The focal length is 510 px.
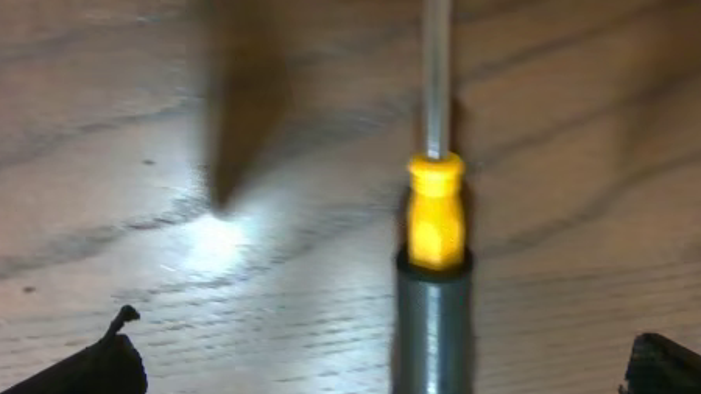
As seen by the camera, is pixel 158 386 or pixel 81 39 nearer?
pixel 81 39

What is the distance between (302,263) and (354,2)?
6.2cm

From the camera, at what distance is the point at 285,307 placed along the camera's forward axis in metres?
0.13

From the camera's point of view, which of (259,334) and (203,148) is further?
(259,334)

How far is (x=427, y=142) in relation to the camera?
100mm

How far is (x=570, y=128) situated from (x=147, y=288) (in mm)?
108

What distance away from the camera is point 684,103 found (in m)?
0.10

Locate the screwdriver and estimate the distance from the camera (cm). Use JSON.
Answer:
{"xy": [432, 246], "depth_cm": 10.5}

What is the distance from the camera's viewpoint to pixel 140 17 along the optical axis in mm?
98

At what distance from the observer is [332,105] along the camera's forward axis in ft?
0.34

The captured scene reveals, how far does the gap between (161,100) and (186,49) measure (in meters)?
0.01

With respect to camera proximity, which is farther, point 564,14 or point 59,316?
point 59,316

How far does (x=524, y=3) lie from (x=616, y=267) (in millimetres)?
70

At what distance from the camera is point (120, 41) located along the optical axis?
3.96 inches

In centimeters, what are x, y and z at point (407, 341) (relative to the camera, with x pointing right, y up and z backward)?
(1.3, -3.4, -11.7)

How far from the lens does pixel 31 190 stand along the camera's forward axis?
0.386 feet

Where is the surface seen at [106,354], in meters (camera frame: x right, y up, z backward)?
(-0.042, -0.027, -0.089)

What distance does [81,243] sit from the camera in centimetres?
12.4
